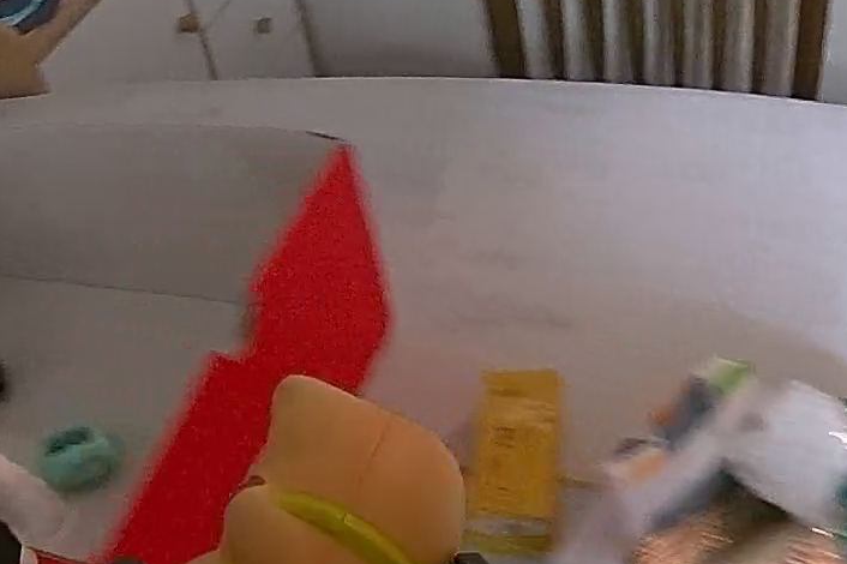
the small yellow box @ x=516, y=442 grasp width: 3.2 centimeters.
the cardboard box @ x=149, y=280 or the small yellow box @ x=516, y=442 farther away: The cardboard box.
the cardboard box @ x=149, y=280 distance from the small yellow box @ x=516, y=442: 23.5 centimeters.
